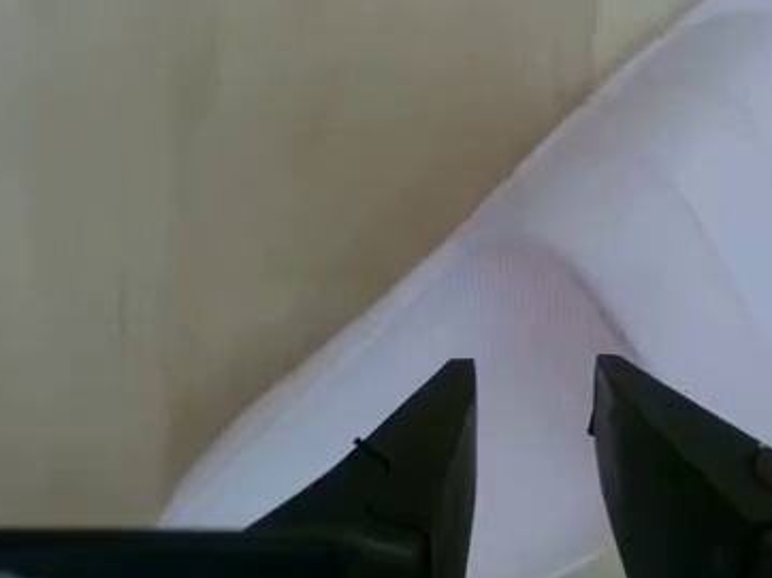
required lateral move for the pink slide:
right
fingertips to the pink slide along approach axis (mm):
54
the pink slide offset above or below gripper aim (wrist camera) (mm):
8 up
